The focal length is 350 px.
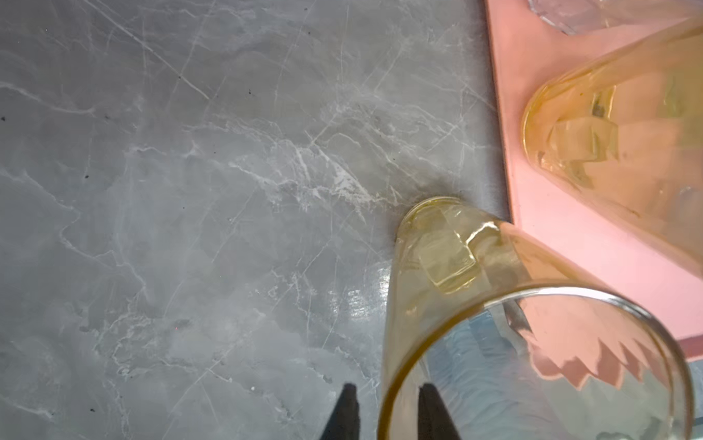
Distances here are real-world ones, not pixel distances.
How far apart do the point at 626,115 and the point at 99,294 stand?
11.73 inches

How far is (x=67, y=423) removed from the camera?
27.8 cm

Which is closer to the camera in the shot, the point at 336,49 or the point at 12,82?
the point at 336,49

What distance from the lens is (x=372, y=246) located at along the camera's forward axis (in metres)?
0.224

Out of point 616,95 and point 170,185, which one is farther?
point 170,185

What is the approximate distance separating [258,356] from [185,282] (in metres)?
0.067

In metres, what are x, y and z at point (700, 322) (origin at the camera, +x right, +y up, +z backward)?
(0.243, -0.067, -0.217)

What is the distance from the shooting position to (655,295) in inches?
8.47

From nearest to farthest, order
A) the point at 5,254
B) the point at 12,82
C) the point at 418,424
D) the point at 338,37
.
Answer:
the point at 418,424
the point at 338,37
the point at 12,82
the point at 5,254

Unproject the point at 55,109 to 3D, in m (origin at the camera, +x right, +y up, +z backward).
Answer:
(-0.167, 0.060, -0.218)

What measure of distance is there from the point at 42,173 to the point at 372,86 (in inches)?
7.95

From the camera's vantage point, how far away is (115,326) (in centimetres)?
25.3

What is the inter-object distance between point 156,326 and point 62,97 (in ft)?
0.460

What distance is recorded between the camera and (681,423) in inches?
3.29

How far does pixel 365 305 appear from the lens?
0.235 metres

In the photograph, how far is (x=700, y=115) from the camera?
0.228 ft

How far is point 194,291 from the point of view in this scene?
0.242m

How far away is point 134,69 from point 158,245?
98 millimetres

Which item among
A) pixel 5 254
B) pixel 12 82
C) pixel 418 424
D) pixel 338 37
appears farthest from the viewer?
pixel 5 254

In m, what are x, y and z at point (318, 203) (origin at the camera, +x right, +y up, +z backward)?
(-0.019, 0.010, -0.220)

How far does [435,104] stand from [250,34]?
0.109m

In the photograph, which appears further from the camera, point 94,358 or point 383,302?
point 94,358

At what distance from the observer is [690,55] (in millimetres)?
78
